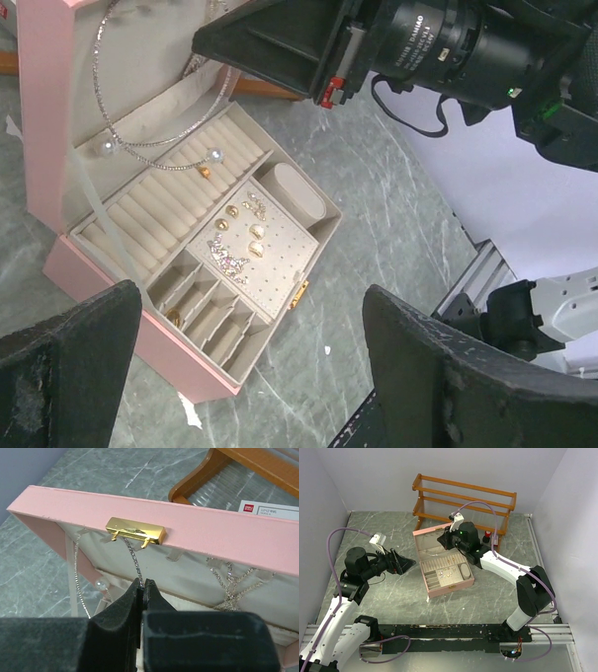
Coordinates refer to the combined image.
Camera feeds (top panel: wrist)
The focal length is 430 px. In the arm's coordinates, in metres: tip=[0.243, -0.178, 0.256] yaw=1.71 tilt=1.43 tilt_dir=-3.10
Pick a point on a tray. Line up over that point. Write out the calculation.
Tray: at (146, 212)
Going straight down, the gripper lands at: (85, 390)
Error right in the picture ≈ 0.005 m
Error up in the picture ≈ 0.130 m
Picture right, in the arm's axes = (cos(yaw), sin(yaw)) = (cos(1.71), sin(1.71)) = (-0.139, 0.990)
Picture up, in the arm's axes = (-sin(yaw), cos(yaw)) = (-0.990, -0.139)
Move = error right × picture right + error up × picture up = 0.005 × (-0.139, 0.990) + 0.130 × (-0.990, -0.139) = (-0.129, -0.013) m
Target = tip + move = (0.243, -0.178) + (-0.129, -0.013) = (0.114, -0.191) m
Distance to move = √((-0.129)² + (-0.013)²) = 0.130 m
Lined up before the move (within 0.02 m)? 0.130 ≥ 0.02, so no
